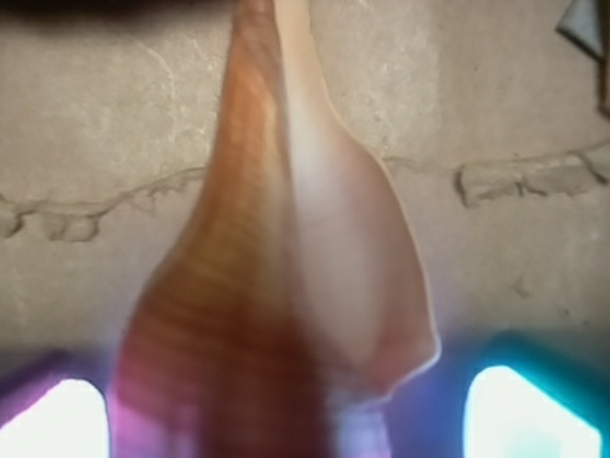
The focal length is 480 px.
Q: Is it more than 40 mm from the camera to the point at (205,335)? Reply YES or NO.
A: YES
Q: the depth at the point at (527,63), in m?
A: roughly 0.071 m
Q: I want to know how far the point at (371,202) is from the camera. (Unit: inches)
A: roughly 2.7 in
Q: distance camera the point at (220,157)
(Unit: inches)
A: roughly 2.6 in
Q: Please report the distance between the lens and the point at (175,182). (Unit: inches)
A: roughly 2.6 in
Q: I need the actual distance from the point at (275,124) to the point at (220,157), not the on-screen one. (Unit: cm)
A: roughly 0.9 cm
